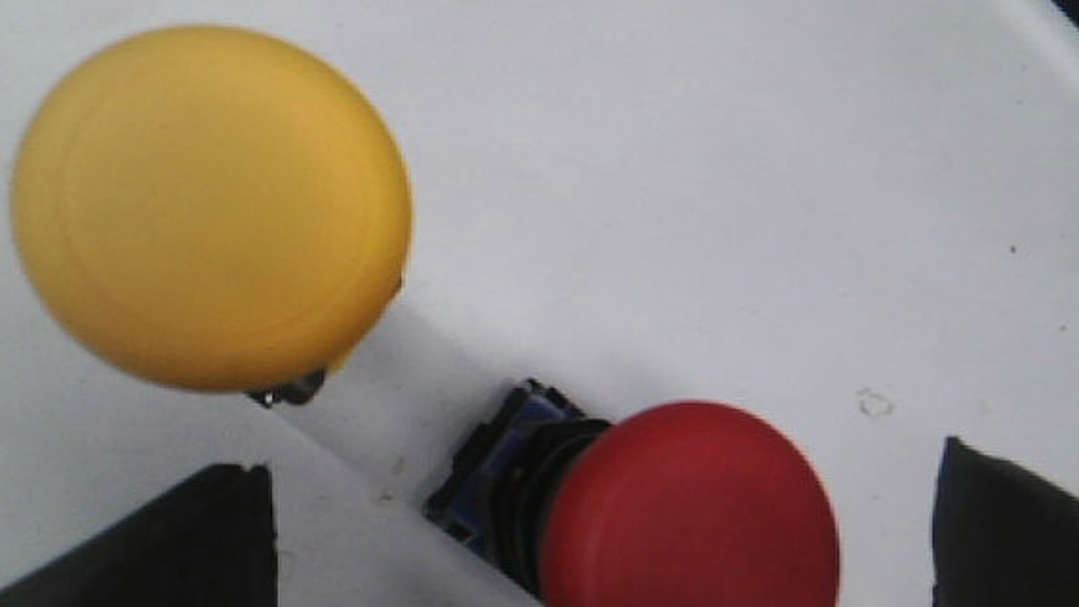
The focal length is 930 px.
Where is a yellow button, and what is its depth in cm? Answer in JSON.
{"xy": [212, 215], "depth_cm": 9.5}
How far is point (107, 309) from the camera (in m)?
0.09
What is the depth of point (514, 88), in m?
0.19
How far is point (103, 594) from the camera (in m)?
0.07
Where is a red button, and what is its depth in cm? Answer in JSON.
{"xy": [689, 560], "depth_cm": 10.9}
